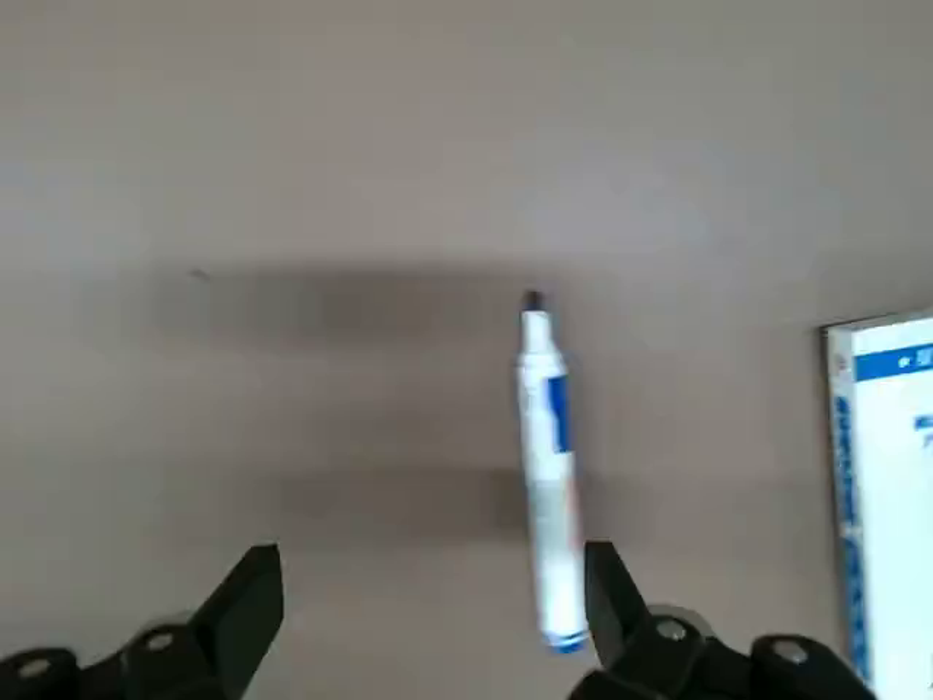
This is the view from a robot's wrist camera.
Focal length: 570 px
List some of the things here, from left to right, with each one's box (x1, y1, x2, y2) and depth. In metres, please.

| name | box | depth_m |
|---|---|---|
| white marker pen | [518, 292, 589, 653] | 0.207 |
| white blue box | [827, 312, 933, 700] | 0.190 |

